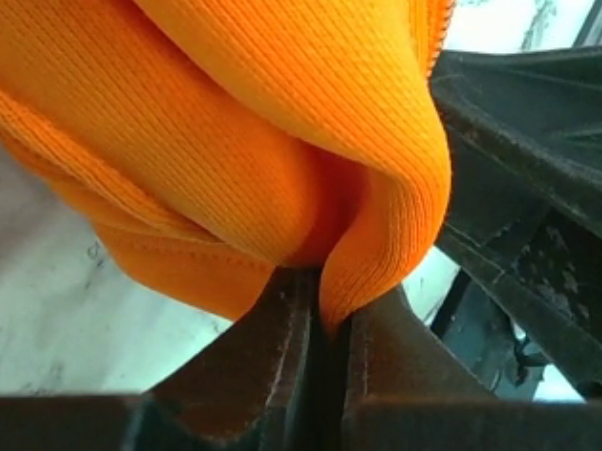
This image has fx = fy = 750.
**Estimate depth: the spot at (153,62). No need to be exact. Reply in plain English.**
In camera coordinates, the spot at (153,62) has a depth of 0.09 metres.

**From the camera's point of view, is the spot at (153,106) more than 0.06 metres away?**
yep

**Tell me the distance from the viewpoint to the spot at (444,386). No need to be exact. Reply in plain English.**
Seen from the camera, the spot at (444,386) lies at a depth of 0.08 metres.

**Given the spot at (268,182) and the spot at (528,96), return the one farther from the camera. Reply in plain English.**
As for the spot at (268,182) and the spot at (528,96), the farther away is the spot at (528,96).

**What distance separates the spot at (360,360) from the camera? No need to be exact. Reply in plain English.**
The range from the camera to the spot at (360,360) is 0.09 metres.

